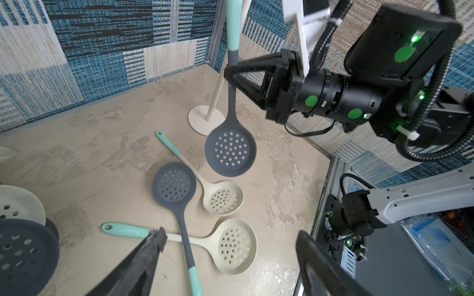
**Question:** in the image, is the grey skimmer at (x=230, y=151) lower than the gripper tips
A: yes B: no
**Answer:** B: no

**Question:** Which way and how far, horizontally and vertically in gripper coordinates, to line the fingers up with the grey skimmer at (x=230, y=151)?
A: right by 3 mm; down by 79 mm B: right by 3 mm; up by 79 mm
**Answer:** A: right by 3 mm; down by 79 mm

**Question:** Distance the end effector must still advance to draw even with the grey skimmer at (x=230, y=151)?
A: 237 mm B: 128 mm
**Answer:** A: 237 mm

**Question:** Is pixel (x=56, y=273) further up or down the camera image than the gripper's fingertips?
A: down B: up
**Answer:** A: down

